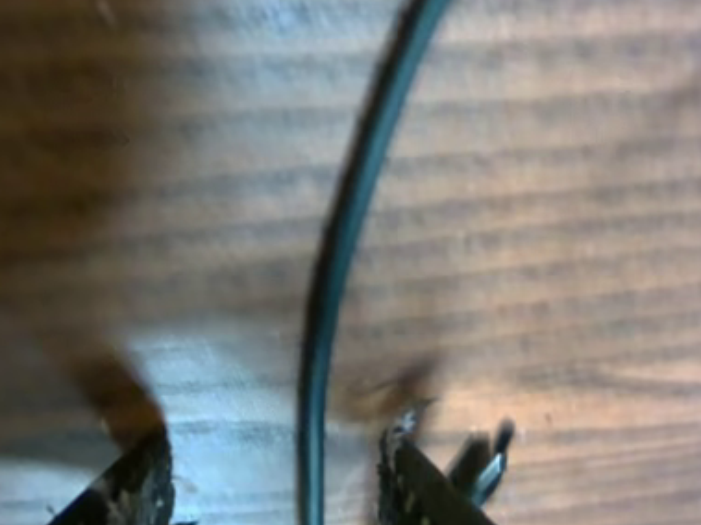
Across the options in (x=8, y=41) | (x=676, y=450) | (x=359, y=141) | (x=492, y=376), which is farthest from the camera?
(x=676, y=450)

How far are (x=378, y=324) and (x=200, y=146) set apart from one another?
41mm

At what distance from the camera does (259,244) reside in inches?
3.31

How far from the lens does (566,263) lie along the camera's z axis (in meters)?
0.107

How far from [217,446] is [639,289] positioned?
80mm

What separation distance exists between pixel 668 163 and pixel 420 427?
0.202ft

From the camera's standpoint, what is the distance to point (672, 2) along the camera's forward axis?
0.303ft

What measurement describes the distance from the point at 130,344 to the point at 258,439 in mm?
28

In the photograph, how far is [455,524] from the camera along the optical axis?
0.068 meters

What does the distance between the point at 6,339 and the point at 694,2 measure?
110 millimetres

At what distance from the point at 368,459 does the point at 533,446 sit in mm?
36

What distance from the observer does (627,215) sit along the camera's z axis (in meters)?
0.107

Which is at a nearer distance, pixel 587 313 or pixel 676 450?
pixel 587 313

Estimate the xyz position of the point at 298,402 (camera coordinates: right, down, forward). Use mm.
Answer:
(-9, 23, 99)

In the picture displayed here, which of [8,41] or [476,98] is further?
[476,98]

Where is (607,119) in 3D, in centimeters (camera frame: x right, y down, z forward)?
(3.9, -2.2, 9.7)

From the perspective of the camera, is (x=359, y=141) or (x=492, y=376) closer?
(x=359, y=141)

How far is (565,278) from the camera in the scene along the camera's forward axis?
108mm

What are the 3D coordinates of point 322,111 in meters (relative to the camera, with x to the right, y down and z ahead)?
(-0.004, -0.020, 0.079)

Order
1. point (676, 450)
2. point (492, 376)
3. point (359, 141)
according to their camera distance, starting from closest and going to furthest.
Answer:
point (359, 141) → point (492, 376) → point (676, 450)

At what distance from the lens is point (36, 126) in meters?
0.067

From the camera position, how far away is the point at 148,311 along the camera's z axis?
0.269ft

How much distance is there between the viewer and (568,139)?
3.78 inches
